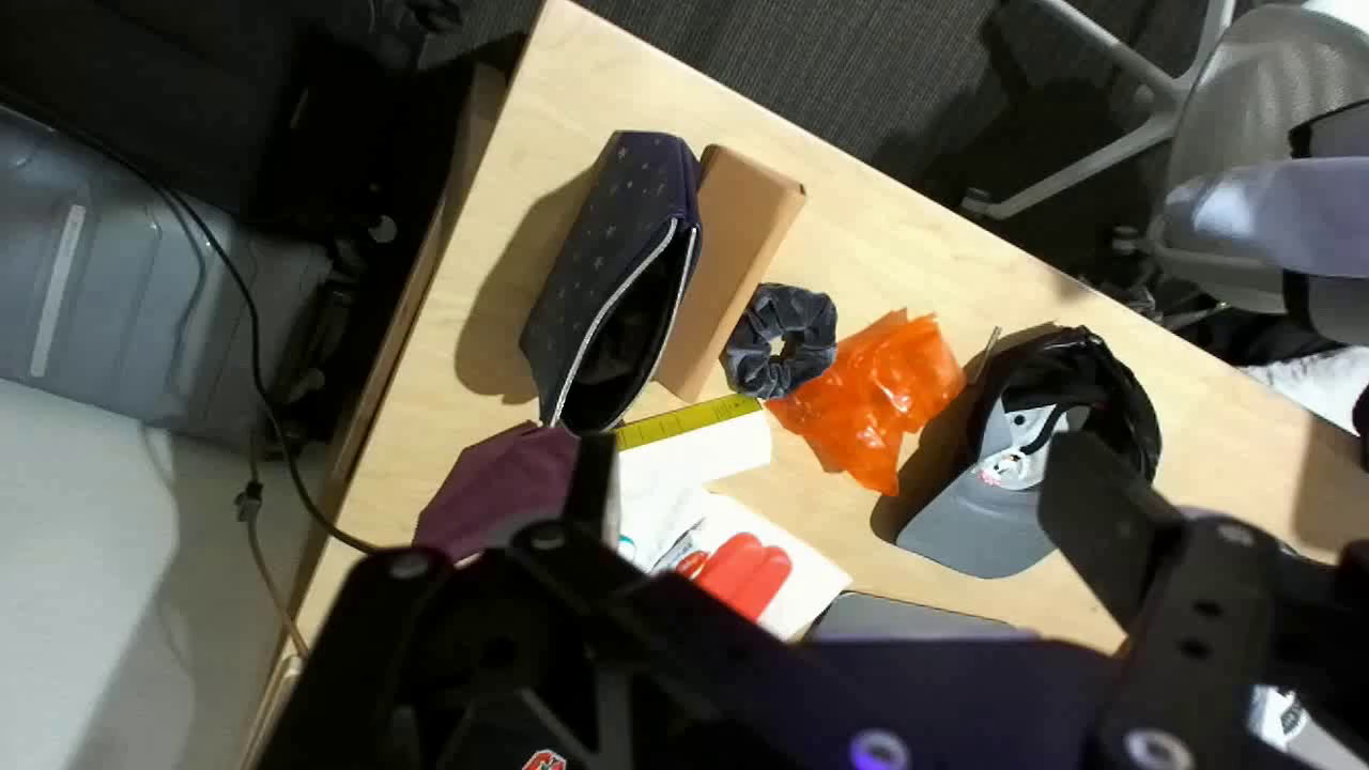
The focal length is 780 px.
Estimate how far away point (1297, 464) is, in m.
0.816
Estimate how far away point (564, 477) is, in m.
0.623
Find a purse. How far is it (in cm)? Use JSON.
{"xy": [616, 256], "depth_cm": 44.1}
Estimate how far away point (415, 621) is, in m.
0.097
